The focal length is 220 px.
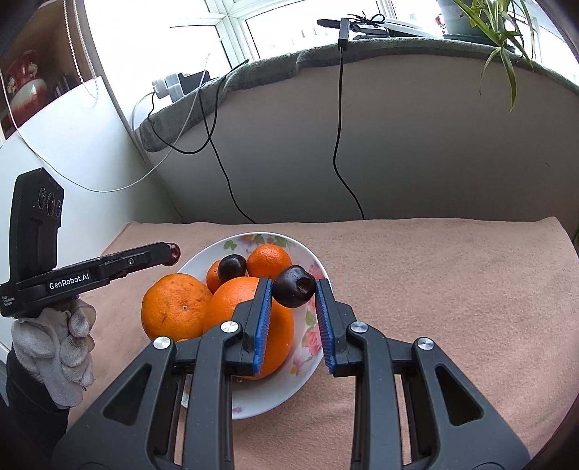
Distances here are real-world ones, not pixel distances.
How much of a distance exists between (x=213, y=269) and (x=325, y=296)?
0.427ft

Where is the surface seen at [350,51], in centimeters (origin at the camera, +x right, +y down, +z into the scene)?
(7.7, -23.1, 21.4)

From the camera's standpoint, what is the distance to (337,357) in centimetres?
6.7

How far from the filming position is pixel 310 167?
0.36 meters

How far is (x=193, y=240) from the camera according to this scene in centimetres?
30.8

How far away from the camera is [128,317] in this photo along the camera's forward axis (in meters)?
0.23

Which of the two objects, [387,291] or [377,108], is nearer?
[387,291]

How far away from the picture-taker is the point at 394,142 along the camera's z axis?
0.29m

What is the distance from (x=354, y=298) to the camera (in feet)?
0.58

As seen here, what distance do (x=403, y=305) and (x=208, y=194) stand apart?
460 mm

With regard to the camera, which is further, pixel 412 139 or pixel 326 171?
pixel 326 171

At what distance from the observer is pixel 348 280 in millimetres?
192

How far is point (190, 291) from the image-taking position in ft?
0.53

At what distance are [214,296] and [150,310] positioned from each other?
57 mm

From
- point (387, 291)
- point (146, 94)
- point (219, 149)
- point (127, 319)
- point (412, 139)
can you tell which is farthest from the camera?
point (146, 94)

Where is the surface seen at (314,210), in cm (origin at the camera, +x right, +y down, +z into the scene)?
(4.5, -3.5, 42.4)

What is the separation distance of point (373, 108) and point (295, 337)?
0.29m
